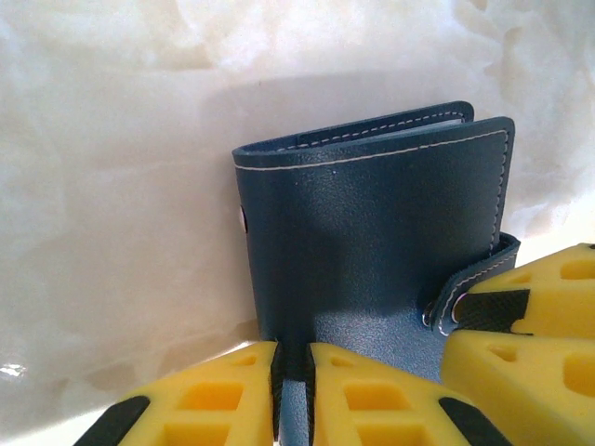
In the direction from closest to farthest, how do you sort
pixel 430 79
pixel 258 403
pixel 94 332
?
1. pixel 258 403
2. pixel 94 332
3. pixel 430 79

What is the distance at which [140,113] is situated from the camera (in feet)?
0.251

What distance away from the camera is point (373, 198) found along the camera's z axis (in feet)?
0.270

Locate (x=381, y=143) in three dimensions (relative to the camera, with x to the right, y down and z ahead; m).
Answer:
(0.020, -0.018, 0.080)

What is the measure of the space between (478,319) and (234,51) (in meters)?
0.091

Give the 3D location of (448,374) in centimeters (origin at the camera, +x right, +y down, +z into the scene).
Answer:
(3.6, 3.4, 8.3)

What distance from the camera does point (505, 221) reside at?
136 millimetres

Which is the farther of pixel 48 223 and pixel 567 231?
pixel 567 231

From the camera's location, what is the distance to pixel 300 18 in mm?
86

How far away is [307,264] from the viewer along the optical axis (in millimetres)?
83

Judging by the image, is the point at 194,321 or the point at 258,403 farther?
the point at 194,321

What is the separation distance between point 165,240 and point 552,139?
143mm

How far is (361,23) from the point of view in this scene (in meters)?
0.093

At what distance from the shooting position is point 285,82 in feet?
0.289

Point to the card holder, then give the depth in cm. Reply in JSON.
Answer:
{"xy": [372, 242], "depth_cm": 8.6}

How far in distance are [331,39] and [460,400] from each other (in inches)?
3.30

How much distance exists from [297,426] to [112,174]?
0.080 metres

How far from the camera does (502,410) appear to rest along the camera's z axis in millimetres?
66
